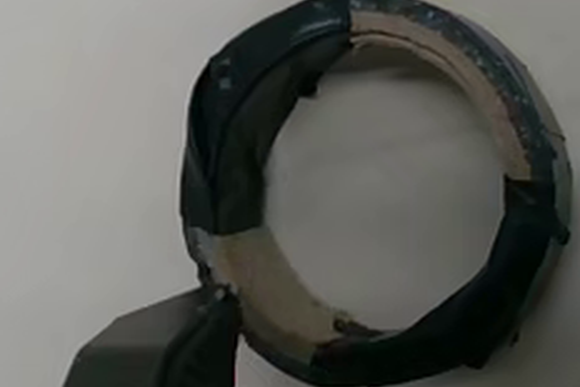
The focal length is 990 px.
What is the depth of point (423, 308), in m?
0.112
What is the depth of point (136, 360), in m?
0.077
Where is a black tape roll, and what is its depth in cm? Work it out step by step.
Location: (248, 88)
Opposite edges: (181, 188), (568, 188)
Apparent span = 568 - 181 = 387 px
Physical span: about 4.4 cm
Depth = focal length * physical span / apparent span = 990 * 4.4 / 387 = 11.3 cm
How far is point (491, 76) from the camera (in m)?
0.098
